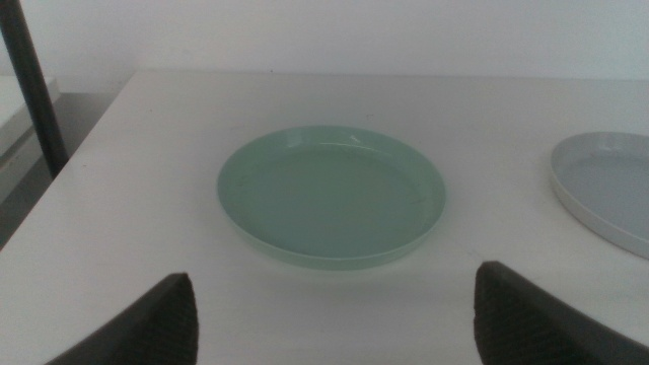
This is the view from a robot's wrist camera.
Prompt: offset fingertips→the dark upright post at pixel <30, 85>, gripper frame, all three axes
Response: Left: 235 mm / up: 8 mm / forward: 270 mm

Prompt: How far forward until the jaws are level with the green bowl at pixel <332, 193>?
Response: 252 mm

